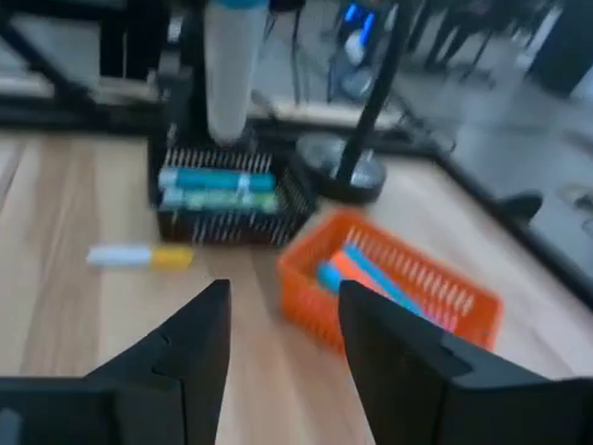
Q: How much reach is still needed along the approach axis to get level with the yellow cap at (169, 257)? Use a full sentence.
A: The fingertips would draw even with the yellow cap at (169, 257) after a forward move of 0.222m.
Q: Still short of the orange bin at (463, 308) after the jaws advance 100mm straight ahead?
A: Yes
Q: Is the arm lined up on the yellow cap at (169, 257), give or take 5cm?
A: No
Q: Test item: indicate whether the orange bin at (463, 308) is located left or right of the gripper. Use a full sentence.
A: In the photo, the orange bin at (463, 308) is found to the right of the gripper.
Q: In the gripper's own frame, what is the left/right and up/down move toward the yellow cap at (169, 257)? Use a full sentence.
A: The in-plane displacement from the gripper axis to the yellow cap at (169, 257) amounts to 0.079m to the left and 0.095m down.
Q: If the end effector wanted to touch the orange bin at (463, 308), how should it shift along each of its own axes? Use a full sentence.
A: The TCP reaches the orange bin at (463, 308) after a tool-frame translation of 0.166m to the right, 0.124m down and 0.186m forward.
